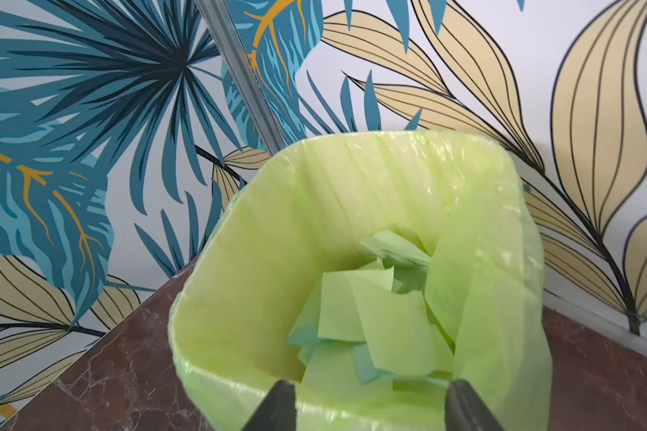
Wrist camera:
Operator: if the hand moves 16 cm straight ahead, does it still fall short of the green bag @ (427, 185)
A) Yes
B) No
Robot: A
Operator: Compute the distance along the gripper's forward axis from the finger tips to the sticky note @ (394, 324).
A) 13.3 cm
B) 7.9 cm
Robot: A
Operator: How should I move, left or right, to get my gripper in line with the green bag @ (427, 185)?
A) right
B) left
Robot: A
Operator: Left or right of the gripper: the sticky note @ (394, 324)?
A) left
B) right
Robot: B
